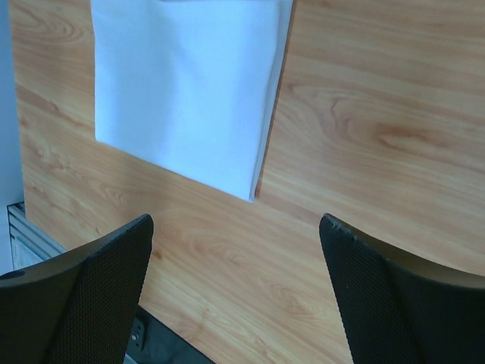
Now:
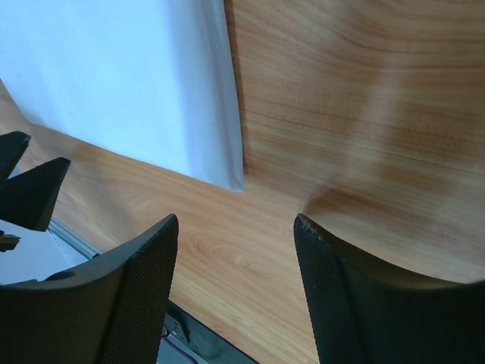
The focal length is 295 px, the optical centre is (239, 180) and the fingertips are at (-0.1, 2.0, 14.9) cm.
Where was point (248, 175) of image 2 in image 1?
[256, 196]
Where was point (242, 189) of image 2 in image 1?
[252, 201]
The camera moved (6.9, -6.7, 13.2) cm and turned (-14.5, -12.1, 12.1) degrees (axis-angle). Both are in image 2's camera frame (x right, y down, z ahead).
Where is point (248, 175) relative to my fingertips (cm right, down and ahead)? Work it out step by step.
Same point in image 1: (256, 196)
Lens distortion: small
Corrected for the turn = (256, 196) rotated by (14.5, 12.1, -12.1) degrees = (316, 109)
Parallax in x = 316 - 248 = 68 px
Pixels from centre = 316 - 239 = 77 px
Depth = (focal length * move right - pixels from centre * move ahead) / parallax = (295 * 6.9 - 77 * 13.2) / 68 = (2035.5 - 1016.4) / 68 = 1019.1 / 68 = 15.0 cm
Right of the camera = (x - centre x) * depth / focal length = (248 - 239) * 15.0 / 295 = 0.5 cm
Down from the camera = (y - centre y) * depth / focal length = (175 - 180) * 15.0 / 295 = -0.3 cm
Offset = (right, down, depth) - fingertips = (0.5, -0.3, 15.0) - (-0.1, 2.0, 14.9) = (0.6, -2.3, 0.1) cm
Between the fingers? no
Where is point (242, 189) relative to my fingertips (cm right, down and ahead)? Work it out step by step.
Same point in image 1: (252, 201)
Lens distortion: small
Corrected for the turn = (252, 201) rotated by (14.5, 12.1, -12.1) degrees = (313, 115)
Parallax in y = 115 - 189 = -74 px
Pixels from centre = 115 - 180 = -65 px
Depth = (focal length * move down - pixels from centre * move ahead) / parallax = (295 * (-6.7) - (-65) * 13.2) / (-74) = (-1976.5 - (-858)) / (-74) = -1118.5 / (-74) = 15.1 cm
Right of the camera = (x - centre x) * depth / focal length = (242 - 239) * 15.1 / 295 = 0.2 cm
Down from the camera = (y - centre y) * depth / focal length = (189 - 180) * 15.1 / 295 = 0.5 cm
Offset = (right, down, depth) - fingertips = (0.2, 0.5, 15.1) - (-0.1, 2.0, 14.9) = (0.3, -1.5, 0.2) cm
Between the fingers? maybe
